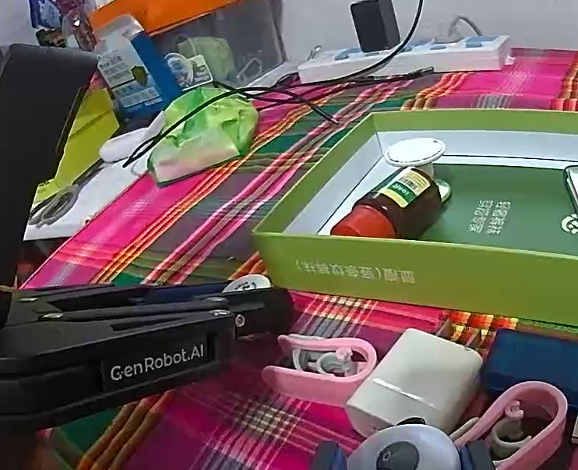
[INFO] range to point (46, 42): 99.9cm
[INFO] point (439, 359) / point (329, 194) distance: 14.9cm
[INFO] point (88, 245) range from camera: 41.2cm
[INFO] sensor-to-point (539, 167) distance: 25.9cm
